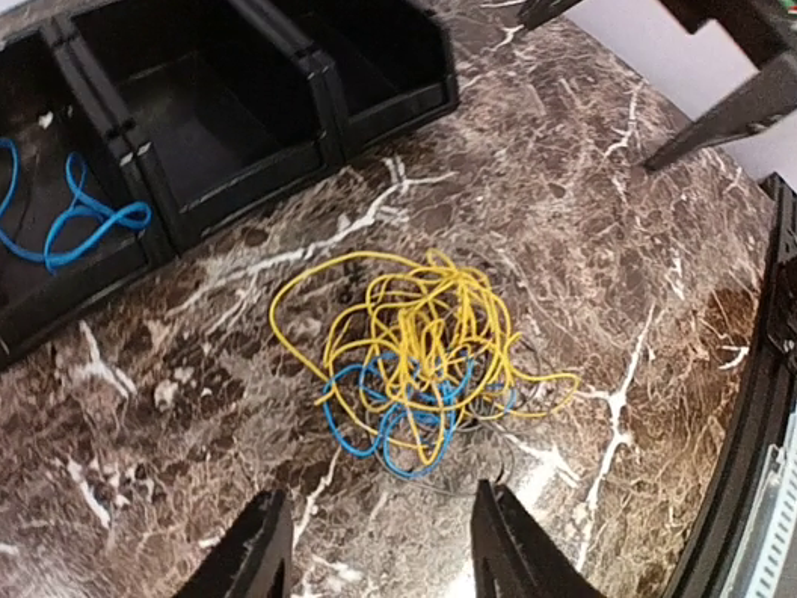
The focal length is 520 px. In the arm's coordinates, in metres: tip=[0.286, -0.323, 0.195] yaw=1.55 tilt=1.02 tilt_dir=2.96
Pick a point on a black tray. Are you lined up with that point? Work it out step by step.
Black tray: pixel (388, 46)
Going straight down, the gripper lands at: (292, 528)
Offset right in the image ≈ 0.047 m
Offset up in the image ≈ 0.343 m
Image right, in the arm's axes = (cos(yaw), sin(yaw)) = (cos(1.55), sin(1.55)) = (0.021, 1.000)
Image up, in the arm's axes = (-sin(yaw), cos(yaw)) = (-1.000, 0.021)
Move = offset right × image right + offset up × image up = 0.047 × (0.021, 1.000) + 0.343 × (-1.000, 0.021) = (-0.342, 0.054) m
Goal = tip + move = (0.286, -0.323) + (-0.342, 0.054) = (-0.056, -0.269) m
Length of the move = √((-0.342)² + 0.054²) = 0.346 m
Lined up (within 0.02 m)? 0.346 ≥ 0.02, so no
